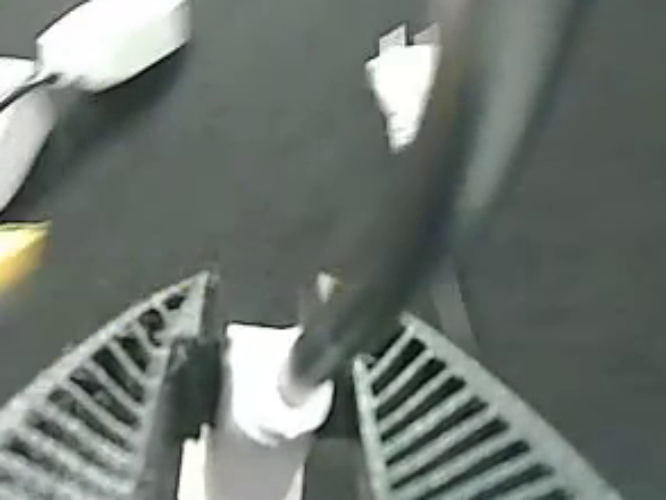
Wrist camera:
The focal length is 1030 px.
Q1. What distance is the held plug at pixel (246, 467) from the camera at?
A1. 12.3 centimetres

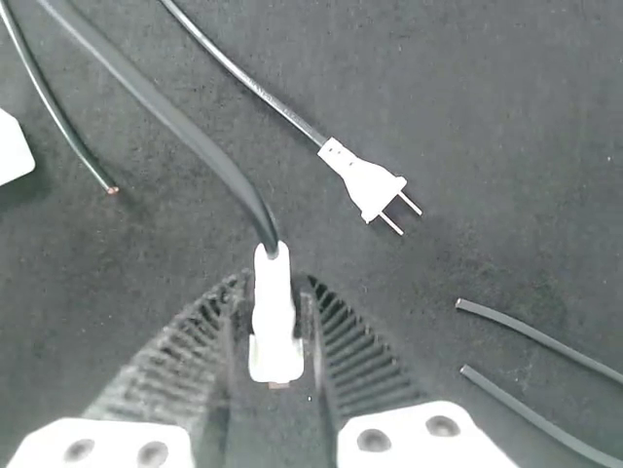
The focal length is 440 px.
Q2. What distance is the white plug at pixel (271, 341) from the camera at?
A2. 11.5 centimetres

